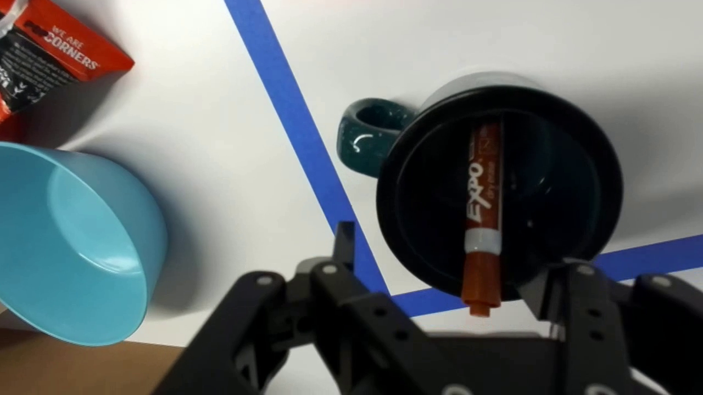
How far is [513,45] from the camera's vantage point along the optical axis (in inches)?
9.05

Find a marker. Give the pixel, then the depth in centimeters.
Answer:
(481, 219), 19.2 centimeters

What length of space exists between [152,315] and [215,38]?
0.281 meters

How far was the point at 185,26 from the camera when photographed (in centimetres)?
27.1

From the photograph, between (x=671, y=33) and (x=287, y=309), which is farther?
(x=671, y=33)

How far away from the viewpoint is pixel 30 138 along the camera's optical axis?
13.51 inches

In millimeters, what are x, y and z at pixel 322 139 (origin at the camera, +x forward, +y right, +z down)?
(282, -22, -42)

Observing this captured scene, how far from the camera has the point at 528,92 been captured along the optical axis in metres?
0.158

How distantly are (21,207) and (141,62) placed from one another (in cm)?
18.3

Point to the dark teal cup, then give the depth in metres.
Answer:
[495, 95], 0.162 metres

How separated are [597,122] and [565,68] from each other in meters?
0.038

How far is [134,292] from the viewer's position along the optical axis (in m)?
0.362

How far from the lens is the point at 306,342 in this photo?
0.392 ft

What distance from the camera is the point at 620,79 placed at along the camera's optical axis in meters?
0.225

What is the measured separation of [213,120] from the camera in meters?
0.296

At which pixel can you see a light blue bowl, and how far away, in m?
[142, 219], 0.300 m

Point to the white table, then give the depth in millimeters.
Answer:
(230, 137), 299 millimeters

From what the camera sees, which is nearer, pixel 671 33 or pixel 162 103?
pixel 671 33

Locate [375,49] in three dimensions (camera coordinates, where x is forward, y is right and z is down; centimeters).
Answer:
(24.8, 1.4, -9.2)

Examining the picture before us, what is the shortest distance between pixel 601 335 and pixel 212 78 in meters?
0.272

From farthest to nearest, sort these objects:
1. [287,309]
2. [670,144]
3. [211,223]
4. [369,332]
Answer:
1. [211,223]
2. [670,144]
3. [287,309]
4. [369,332]
